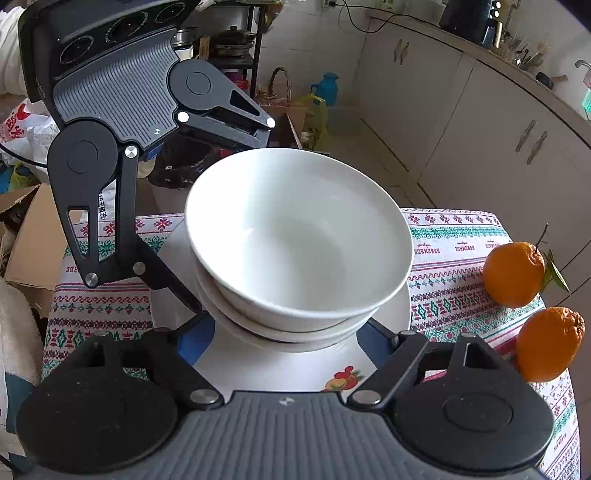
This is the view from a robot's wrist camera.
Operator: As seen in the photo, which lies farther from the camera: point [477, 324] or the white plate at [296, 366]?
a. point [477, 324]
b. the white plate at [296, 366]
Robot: a
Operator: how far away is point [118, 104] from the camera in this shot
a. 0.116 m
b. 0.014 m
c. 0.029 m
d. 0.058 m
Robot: a
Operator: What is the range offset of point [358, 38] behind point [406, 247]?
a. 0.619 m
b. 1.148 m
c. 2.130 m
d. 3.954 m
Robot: b
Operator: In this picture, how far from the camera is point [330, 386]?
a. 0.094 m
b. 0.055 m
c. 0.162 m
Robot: c
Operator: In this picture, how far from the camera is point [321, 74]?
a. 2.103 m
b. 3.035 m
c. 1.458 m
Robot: c
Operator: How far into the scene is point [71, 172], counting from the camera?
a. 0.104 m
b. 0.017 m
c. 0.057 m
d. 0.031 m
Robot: a
